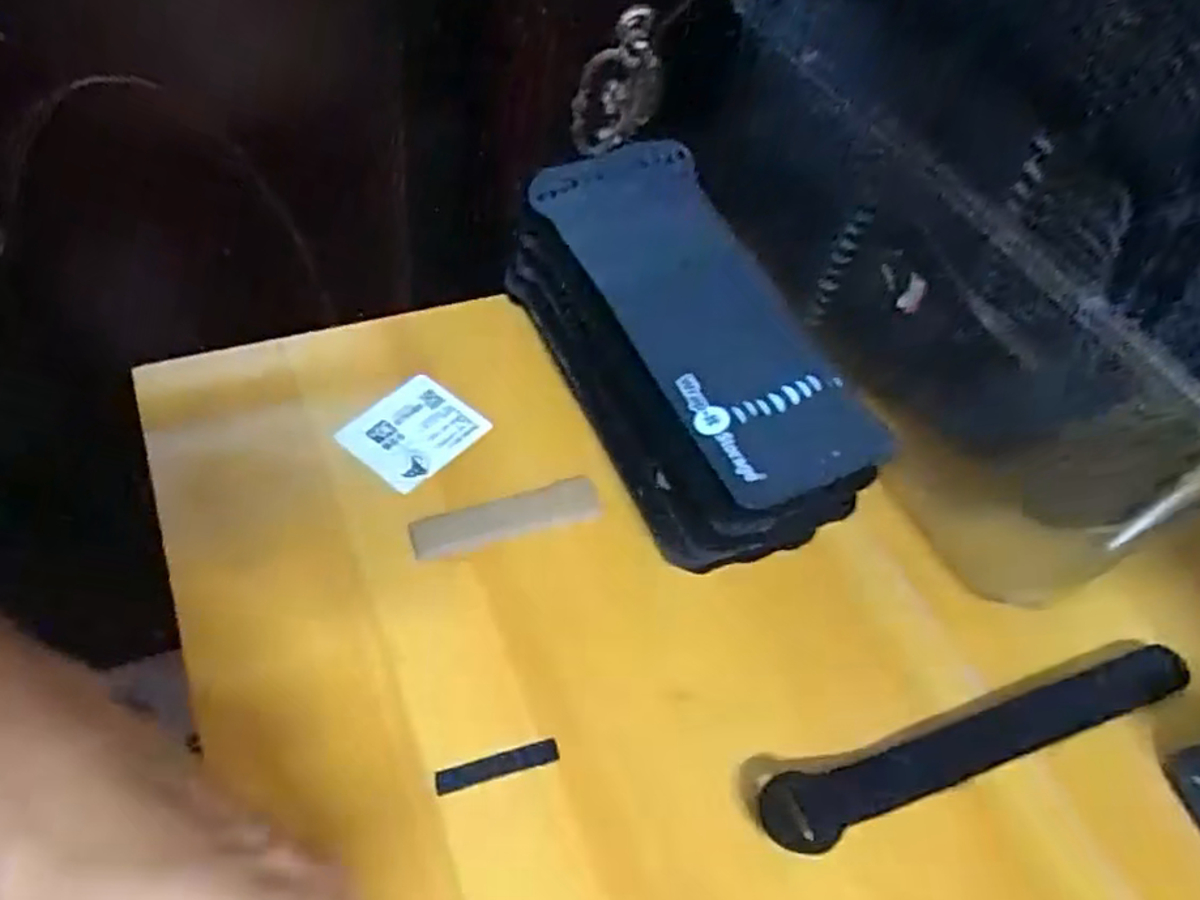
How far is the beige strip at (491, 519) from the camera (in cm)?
38.4
